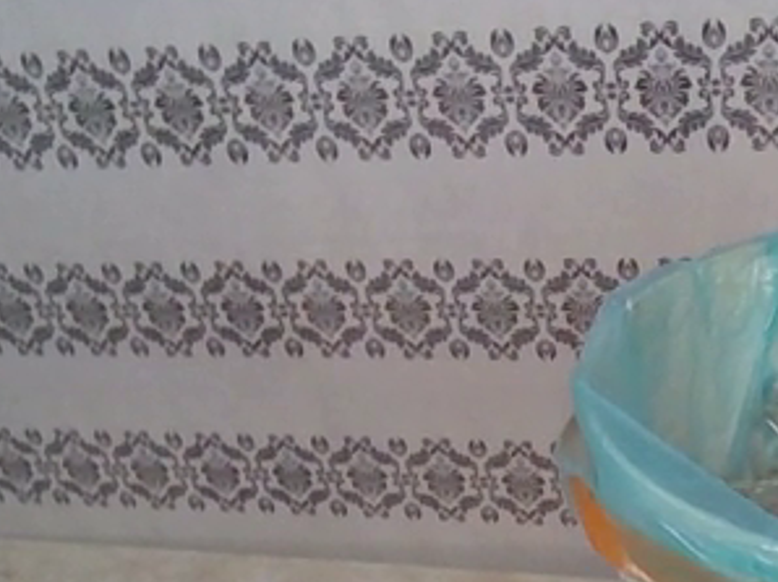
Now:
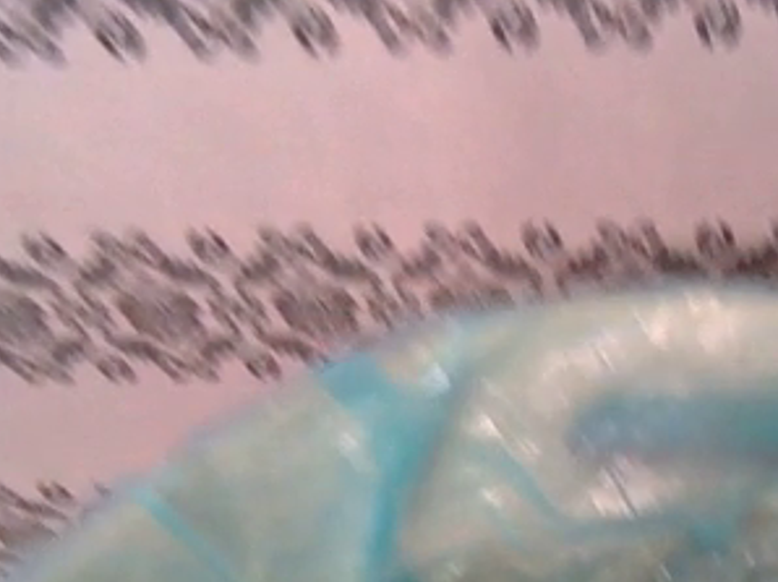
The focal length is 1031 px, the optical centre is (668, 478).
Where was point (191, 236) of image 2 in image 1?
[620, 260]
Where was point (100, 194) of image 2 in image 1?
[577, 233]
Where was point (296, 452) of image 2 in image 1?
[742, 276]
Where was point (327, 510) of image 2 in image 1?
[748, 311]
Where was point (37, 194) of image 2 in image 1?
[542, 232]
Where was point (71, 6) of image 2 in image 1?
[598, 125]
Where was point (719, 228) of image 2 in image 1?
out of view
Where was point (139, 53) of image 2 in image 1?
[624, 151]
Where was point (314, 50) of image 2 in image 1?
[717, 150]
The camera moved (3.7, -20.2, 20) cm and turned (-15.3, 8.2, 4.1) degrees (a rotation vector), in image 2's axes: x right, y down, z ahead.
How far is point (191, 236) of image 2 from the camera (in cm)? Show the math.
Match in image 1: (620, 260)
Lens distortion: small
With the camera's turn undone = (620, 260) rotated by (15.3, -8.2, -4.1) degrees = (429, -50)
Parallax in y = -50 - 236 = -286 px
Pixels from centre = -50 - 478 = -528 px
Depth = (focal length * move down - pixels from centre * move ahead) / parallax = (1031 * (-20.2) - (-528) * 20) / (-286) = (-20826.2 - (-10560)) / (-286) = -10266.2 / (-286) = 35.9 cm
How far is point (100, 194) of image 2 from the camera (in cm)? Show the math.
Match in image 1: (577, 233)
Lens distortion: small
With the camera's turn undone = (577, 233) rotated by (15.3, -8.2, -4.1) degrees = (375, -83)
Parallax in y = -83 - 194 = -277 px
Pixels from centre = -83 - 478 = -561 px
Depth = (focal length * move down - pixels from centre * move ahead) / parallax = (1031 * (-20.2) - (-561) * 20) / (-277) = (-20826.2 - (-11220)) / (-277) = -9606.2 / (-277) = 34.7 cm
